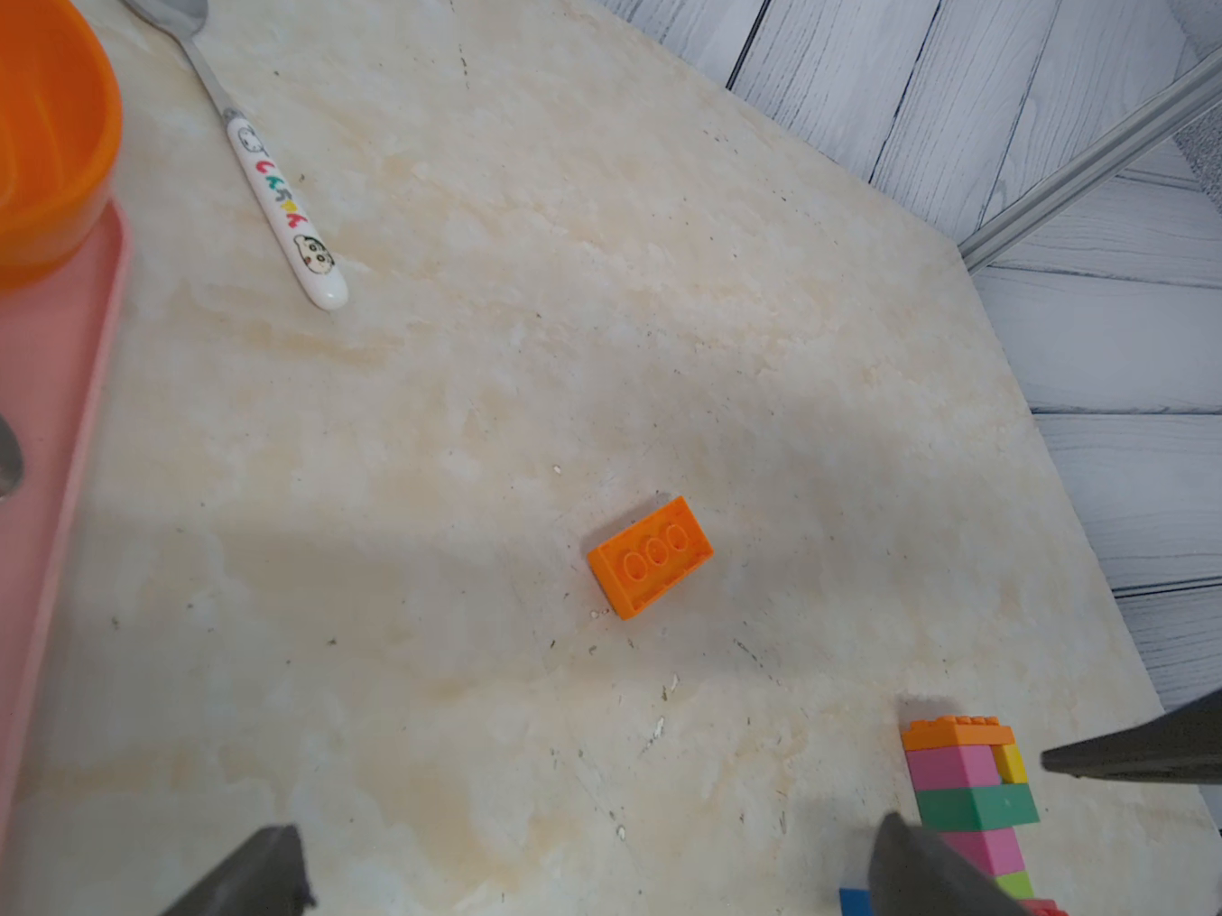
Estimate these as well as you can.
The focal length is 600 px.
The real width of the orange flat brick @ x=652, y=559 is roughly 3.3 cm.
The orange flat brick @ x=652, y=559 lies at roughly 27.3 cm from the camera.
